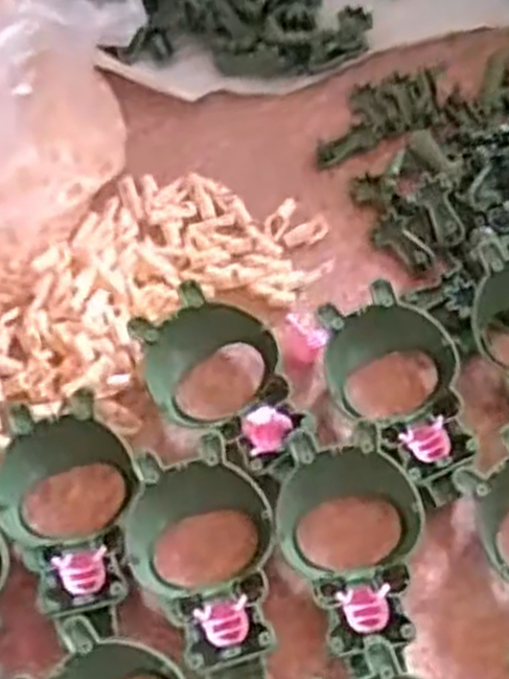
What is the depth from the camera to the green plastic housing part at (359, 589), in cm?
34.8
